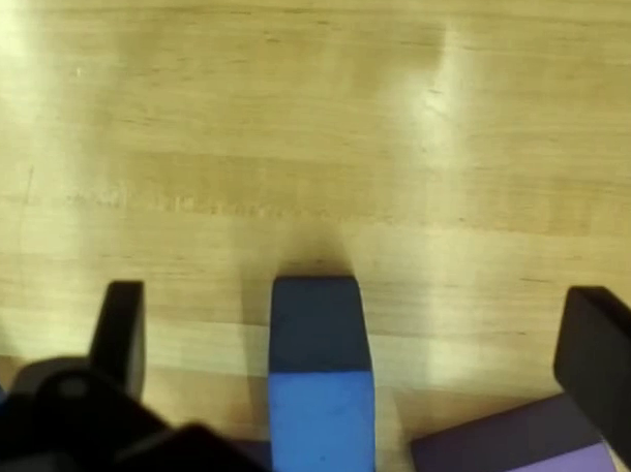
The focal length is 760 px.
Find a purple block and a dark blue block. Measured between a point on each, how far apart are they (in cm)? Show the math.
Purple block: pixel (533, 446), depth: about 32.1 cm
Dark blue block: pixel (322, 379), depth: about 26.4 cm
Gap across the image: about 10.5 cm
Depth gap = 32.1 - 26.4 = 5.7 cm
Straight-line distance = sqrt(gap across the image^2 + depth gap^2) = sqrt(10.5^2 + 5.7^2) = 11.9 cm
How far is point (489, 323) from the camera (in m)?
0.332
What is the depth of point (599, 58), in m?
0.288
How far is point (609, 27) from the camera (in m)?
0.283
